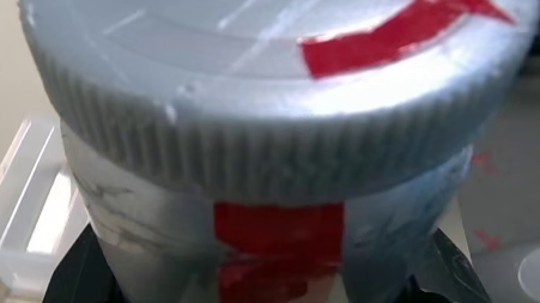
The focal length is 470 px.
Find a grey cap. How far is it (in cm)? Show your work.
Position in the image: (230, 37)
Endpoints: (28, 40), (531, 40)
Apparent span = 531 − 28 = 503 px
Actual span ≈ 5.5 cm
Depth = focal length × actual span ÷ apparent span = 470 × 5.5 ÷ 503 = 5.1 cm
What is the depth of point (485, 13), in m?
0.051
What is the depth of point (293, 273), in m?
0.062
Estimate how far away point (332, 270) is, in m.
0.063
